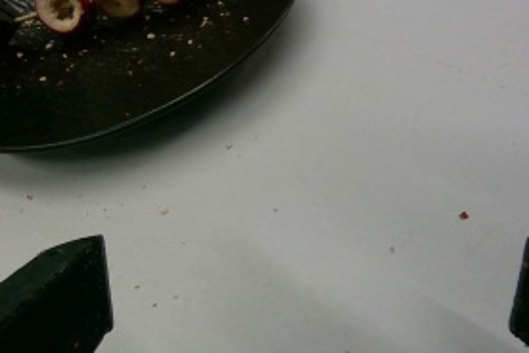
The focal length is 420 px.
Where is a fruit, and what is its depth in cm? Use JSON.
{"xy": [73, 22], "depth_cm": 23.0}
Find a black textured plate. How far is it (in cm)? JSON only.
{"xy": [56, 93], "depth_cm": 21.2}
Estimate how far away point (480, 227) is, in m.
0.133
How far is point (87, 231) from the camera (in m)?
0.167
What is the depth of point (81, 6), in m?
0.225
